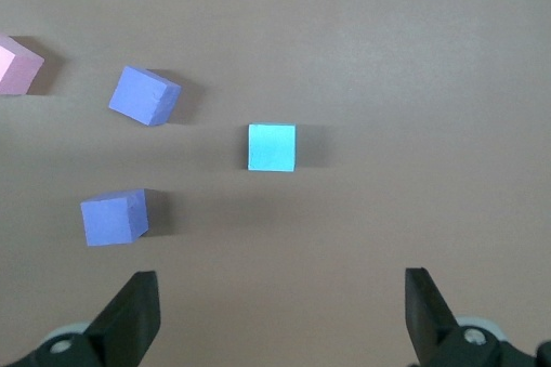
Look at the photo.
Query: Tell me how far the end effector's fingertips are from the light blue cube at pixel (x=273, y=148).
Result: 14.7 in in a straight line.
